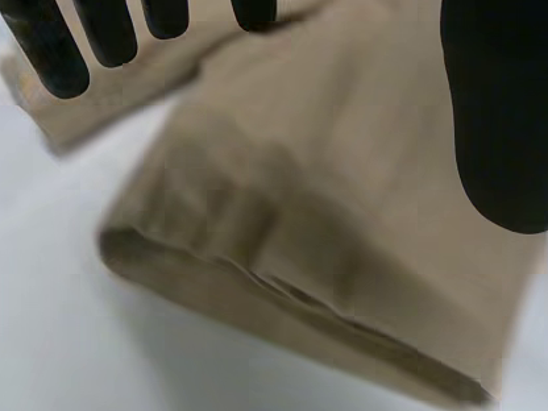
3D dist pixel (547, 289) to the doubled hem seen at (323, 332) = 8.6 cm
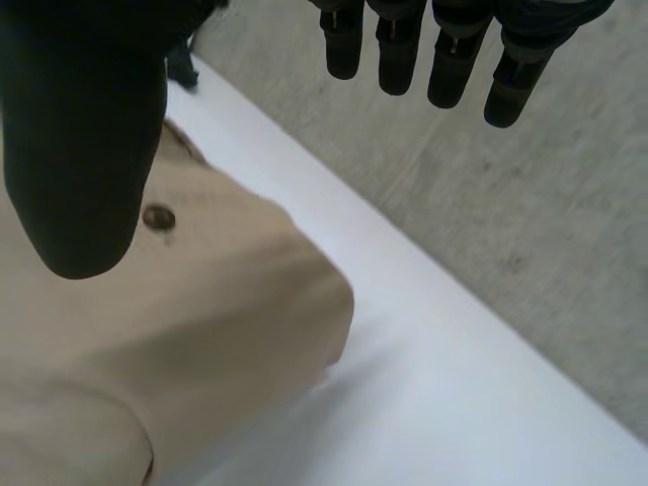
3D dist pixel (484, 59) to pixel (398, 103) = 13.3 cm
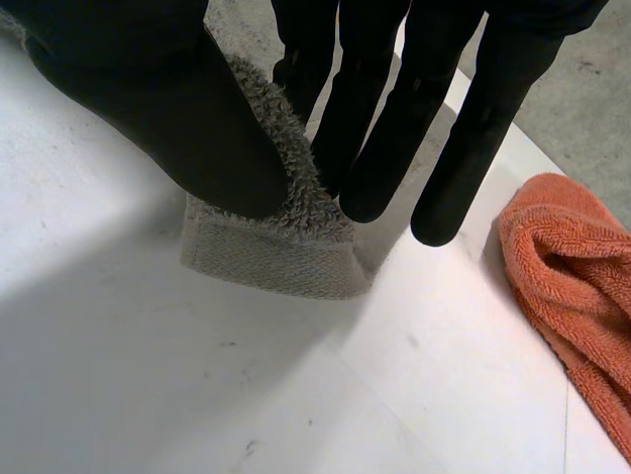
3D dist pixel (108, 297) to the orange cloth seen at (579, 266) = 25.5 cm
